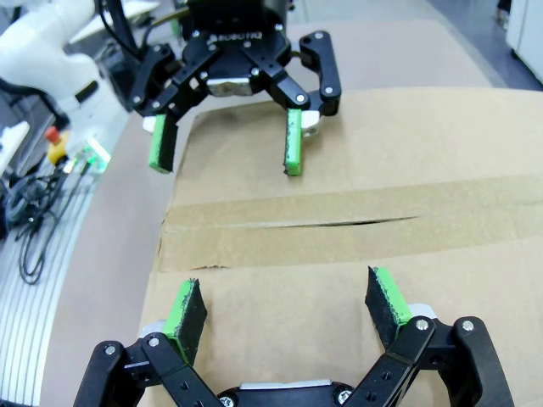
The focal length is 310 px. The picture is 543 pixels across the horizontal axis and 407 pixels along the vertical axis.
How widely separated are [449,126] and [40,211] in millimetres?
794

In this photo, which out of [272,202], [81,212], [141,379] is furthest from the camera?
[81,212]

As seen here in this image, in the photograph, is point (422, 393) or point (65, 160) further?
point (65, 160)

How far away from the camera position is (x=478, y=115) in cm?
19.1

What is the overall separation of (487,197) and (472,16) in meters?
3.33

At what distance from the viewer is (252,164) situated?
0.21 meters

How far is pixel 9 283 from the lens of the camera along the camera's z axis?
0.52 metres

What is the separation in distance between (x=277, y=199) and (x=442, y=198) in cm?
10.1

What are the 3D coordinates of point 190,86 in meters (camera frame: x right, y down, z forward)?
(-0.058, -0.088, 0.203)

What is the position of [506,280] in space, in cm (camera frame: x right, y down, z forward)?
(12.5, 3.8, 12.8)

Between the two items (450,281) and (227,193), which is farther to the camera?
(227,193)

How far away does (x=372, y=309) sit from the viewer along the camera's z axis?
0.423ft

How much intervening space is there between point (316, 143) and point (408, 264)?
10.3cm

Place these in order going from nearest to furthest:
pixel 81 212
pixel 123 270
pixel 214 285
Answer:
pixel 214 285, pixel 123 270, pixel 81 212

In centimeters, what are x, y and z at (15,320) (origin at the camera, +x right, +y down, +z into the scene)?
(-54.8, 23.6, 46.0)

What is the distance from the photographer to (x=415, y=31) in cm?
48.2

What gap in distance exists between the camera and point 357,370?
0.12 m

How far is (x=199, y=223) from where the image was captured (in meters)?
0.19

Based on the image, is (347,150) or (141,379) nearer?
(141,379)

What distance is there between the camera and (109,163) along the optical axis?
420 millimetres

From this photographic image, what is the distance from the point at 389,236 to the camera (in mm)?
158

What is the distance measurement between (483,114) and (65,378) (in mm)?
468

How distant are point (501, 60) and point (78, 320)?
271.4 cm
